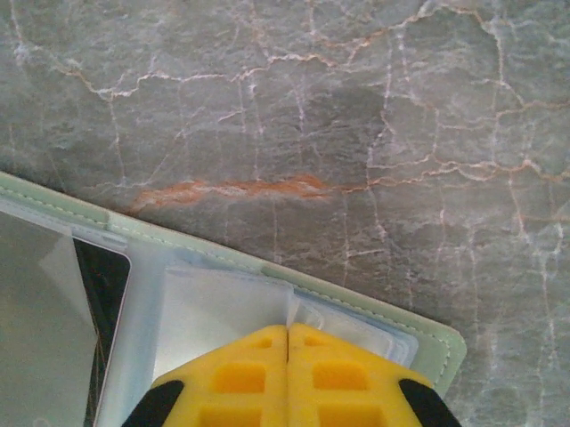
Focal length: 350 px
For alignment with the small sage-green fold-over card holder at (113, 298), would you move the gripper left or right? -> Left.
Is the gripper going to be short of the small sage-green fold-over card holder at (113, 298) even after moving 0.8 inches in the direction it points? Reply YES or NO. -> NO.
